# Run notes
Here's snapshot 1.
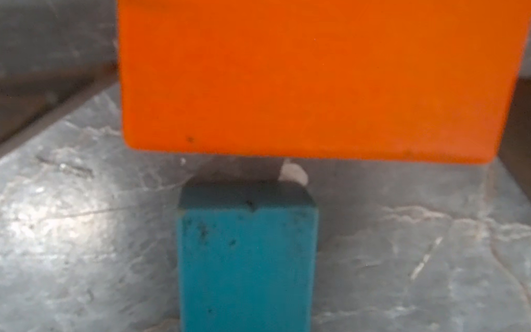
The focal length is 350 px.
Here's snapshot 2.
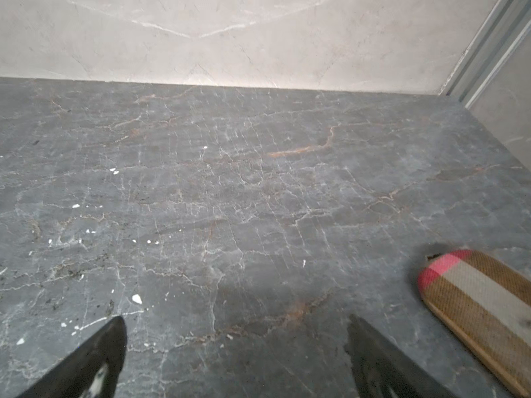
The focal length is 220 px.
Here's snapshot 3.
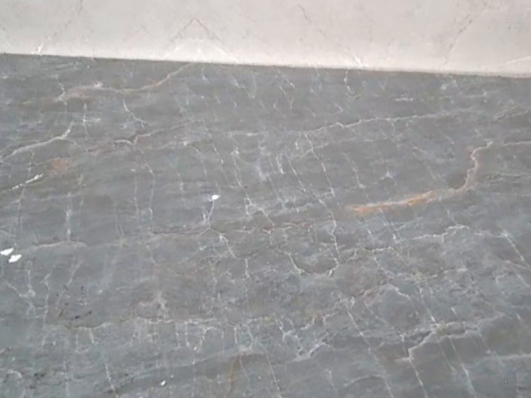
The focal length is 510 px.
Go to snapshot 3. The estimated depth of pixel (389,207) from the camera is 28.8 centimetres.
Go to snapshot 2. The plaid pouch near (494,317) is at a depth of 15.1 centimetres.
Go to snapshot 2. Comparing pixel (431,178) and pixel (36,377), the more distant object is pixel (431,178).
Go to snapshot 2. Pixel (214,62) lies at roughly 38.2 centimetres from the camera.
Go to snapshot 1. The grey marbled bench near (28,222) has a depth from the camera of 7.9 centimetres.
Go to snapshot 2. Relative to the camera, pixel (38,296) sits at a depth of 15.2 centimetres.
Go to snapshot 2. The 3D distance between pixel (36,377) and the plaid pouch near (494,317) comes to 28.2 centimetres.
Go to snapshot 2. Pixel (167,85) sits 36.3 centimetres from the camera.
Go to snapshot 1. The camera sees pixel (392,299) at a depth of 10.1 centimetres.
